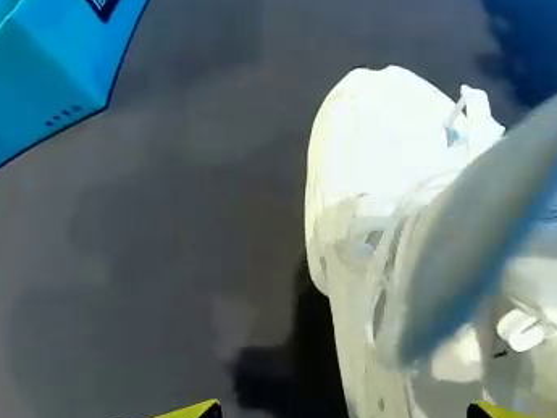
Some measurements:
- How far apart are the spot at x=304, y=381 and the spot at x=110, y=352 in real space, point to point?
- The 3D distance between the spot at x=304, y=381 and the spot at x=110, y=352 comes to 13.6 centimeters.
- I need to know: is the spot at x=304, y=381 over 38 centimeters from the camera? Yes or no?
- No.
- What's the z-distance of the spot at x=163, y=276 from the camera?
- The spot at x=163, y=276 is at a depth of 20.8 centimeters.
